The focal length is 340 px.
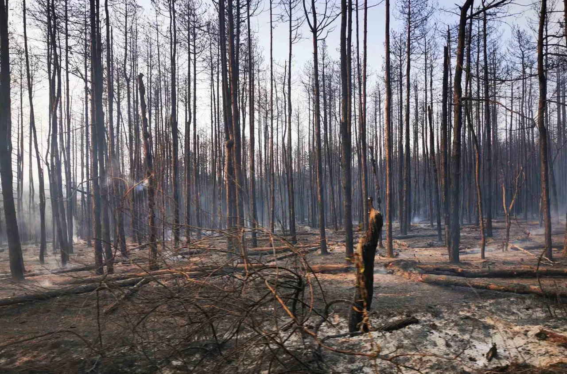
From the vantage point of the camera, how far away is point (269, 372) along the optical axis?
126 inches

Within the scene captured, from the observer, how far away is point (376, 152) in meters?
27.8

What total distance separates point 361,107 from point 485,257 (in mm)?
6724

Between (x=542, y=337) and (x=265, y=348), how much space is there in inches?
158

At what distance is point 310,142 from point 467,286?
20770mm

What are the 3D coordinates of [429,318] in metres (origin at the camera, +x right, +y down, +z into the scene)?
(2.51, 2.26, 5.83)

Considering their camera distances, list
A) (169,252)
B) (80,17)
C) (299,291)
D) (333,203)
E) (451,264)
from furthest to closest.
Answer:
(333,203)
(80,17)
(451,264)
(169,252)
(299,291)

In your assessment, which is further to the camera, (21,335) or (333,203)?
(333,203)

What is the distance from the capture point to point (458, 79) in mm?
9562

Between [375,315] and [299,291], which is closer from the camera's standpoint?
[299,291]

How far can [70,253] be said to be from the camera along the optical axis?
51.2 feet

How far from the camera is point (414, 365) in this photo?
421cm

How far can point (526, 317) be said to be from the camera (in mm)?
5746

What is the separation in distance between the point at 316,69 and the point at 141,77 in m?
6.05

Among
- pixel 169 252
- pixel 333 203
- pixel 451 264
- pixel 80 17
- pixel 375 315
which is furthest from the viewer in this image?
pixel 333 203

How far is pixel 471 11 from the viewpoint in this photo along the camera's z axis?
1028 centimetres

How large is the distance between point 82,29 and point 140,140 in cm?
1029

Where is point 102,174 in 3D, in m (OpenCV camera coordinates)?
(-5.01, -0.35, 9.44)

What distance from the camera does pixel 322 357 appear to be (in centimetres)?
424

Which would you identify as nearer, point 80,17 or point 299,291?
point 299,291

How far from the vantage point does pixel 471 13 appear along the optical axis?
9883 mm

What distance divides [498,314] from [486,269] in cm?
248

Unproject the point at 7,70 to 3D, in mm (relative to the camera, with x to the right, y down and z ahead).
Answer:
(-7269, -3077, 8961)
